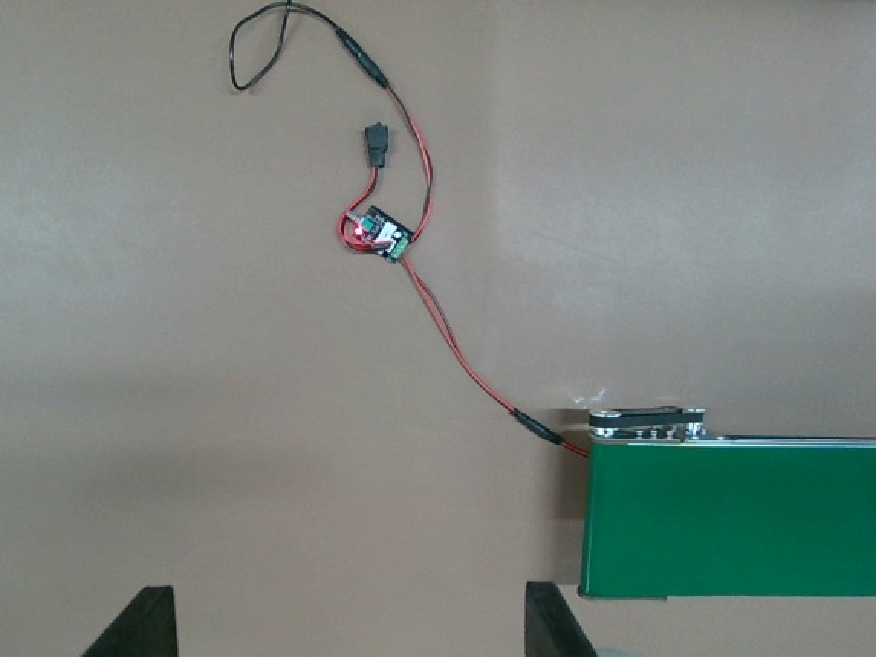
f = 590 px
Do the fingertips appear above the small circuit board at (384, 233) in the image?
No

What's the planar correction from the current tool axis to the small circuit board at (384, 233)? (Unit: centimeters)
Right by 0.3 cm; up by 16.0 cm

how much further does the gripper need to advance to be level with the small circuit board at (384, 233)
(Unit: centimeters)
Approximately 41.5 cm

